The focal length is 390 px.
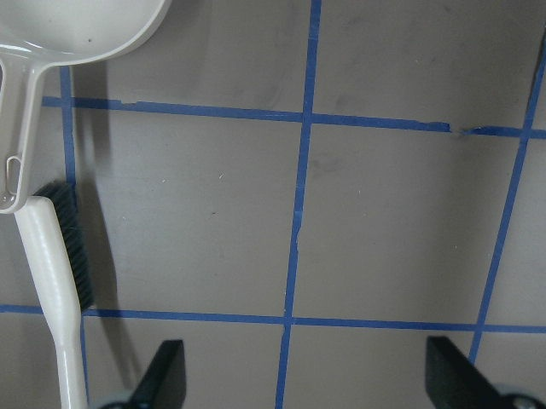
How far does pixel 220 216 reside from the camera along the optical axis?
1.427 feet

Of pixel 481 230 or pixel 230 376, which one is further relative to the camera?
pixel 230 376

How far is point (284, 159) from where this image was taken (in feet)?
1.381

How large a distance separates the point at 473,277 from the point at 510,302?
0.204 ft

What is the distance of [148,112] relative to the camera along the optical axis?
0.403 meters

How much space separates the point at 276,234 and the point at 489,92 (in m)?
0.270

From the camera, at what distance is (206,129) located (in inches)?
16.11

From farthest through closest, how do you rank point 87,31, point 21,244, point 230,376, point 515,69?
point 230,376 > point 21,244 > point 515,69 > point 87,31

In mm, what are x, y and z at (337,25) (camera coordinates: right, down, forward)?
(58, -174, 387)

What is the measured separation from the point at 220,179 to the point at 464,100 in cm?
27.0

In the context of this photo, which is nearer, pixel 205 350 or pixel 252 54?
pixel 252 54

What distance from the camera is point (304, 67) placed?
39.7 cm

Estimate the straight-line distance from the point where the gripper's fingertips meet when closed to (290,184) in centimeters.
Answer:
28.0

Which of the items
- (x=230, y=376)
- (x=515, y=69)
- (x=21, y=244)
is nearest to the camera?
(x=515, y=69)

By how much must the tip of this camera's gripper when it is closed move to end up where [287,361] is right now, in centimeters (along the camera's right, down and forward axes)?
(0.0, 13.9, 32.9)

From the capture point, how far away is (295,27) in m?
0.386

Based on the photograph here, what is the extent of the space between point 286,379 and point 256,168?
10.71 inches

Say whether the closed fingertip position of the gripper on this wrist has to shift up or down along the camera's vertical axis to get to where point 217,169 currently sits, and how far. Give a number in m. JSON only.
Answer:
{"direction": "up", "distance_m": 0.095}

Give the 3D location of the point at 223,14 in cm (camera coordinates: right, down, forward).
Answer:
(-5.2, -18.2, 38.1)

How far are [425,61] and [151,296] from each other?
393mm

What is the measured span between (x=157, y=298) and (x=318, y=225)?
206 mm

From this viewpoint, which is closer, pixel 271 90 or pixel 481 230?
pixel 271 90

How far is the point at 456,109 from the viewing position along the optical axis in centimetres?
41.4

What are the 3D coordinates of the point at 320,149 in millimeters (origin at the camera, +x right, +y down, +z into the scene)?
(45, -56, 419)

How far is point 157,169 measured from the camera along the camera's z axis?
41.9cm

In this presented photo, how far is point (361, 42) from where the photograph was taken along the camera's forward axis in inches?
15.44

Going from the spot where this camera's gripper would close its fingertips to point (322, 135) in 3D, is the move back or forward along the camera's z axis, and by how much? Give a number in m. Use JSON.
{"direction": "forward", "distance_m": 0.256}
